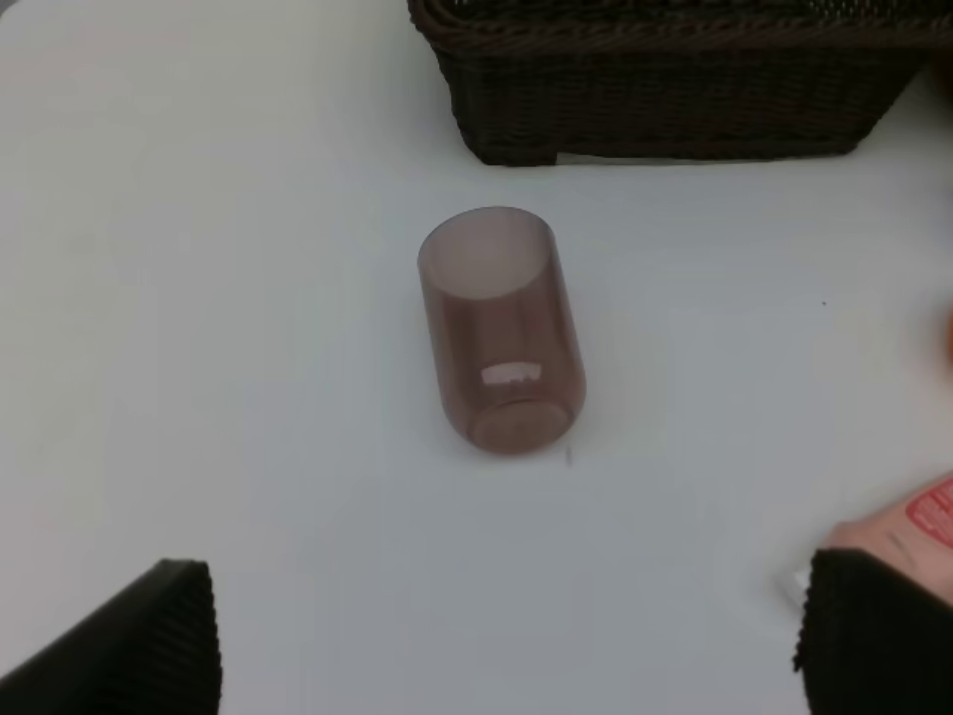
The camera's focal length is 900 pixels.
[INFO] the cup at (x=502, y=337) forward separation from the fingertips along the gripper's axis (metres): 0.268
